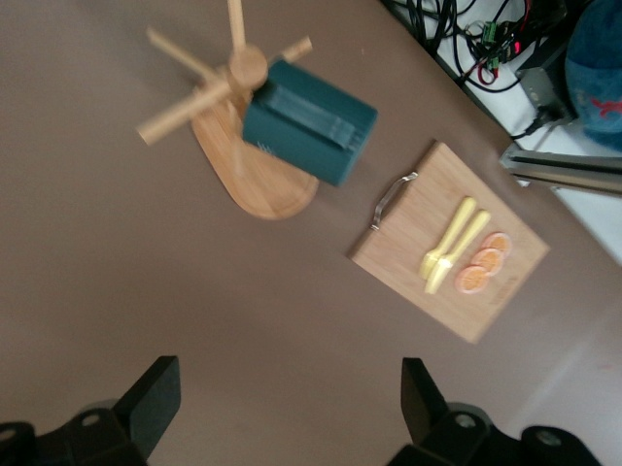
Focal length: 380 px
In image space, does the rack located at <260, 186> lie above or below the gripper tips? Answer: The rack located at <260, 186> appears above the gripper tips in the photo.
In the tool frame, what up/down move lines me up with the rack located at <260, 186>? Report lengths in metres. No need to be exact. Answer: Shift 0.10m up.
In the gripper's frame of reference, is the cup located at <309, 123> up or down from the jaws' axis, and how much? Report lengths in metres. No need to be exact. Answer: Go 0.14m up.
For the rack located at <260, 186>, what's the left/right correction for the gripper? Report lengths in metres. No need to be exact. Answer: Maybe 0.07m left.
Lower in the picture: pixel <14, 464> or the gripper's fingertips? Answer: Pixel <14, 464> is lower in the picture.
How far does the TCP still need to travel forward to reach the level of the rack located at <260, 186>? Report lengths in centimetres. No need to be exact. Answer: Close to 39cm.
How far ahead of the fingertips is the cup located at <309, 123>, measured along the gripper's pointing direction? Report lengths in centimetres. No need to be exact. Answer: Approximately 14cm.
